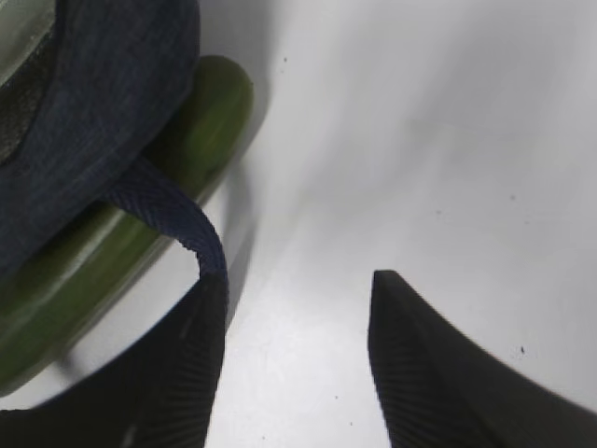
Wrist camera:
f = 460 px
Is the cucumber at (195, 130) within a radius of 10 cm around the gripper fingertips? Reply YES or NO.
YES
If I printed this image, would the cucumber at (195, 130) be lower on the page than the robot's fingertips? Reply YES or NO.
NO
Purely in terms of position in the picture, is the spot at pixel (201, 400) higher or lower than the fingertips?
lower
